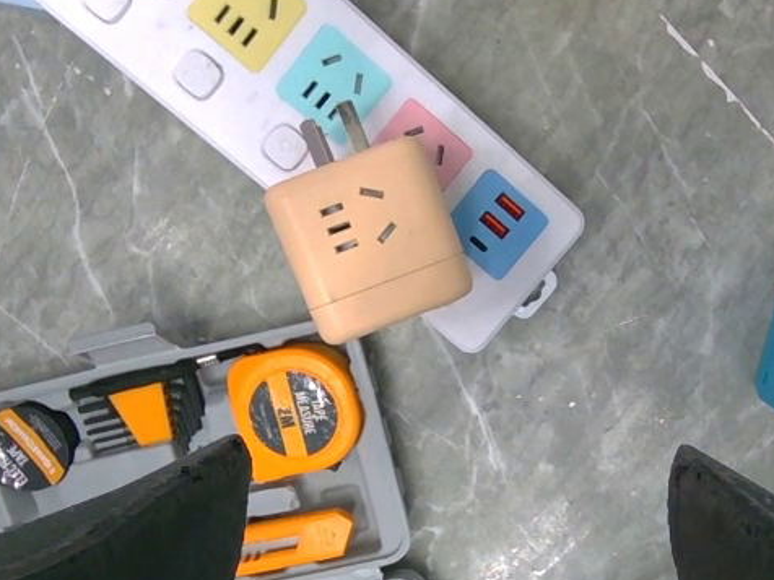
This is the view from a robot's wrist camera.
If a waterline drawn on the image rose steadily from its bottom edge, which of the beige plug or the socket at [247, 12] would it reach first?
the beige plug
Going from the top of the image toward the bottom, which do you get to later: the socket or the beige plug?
the beige plug
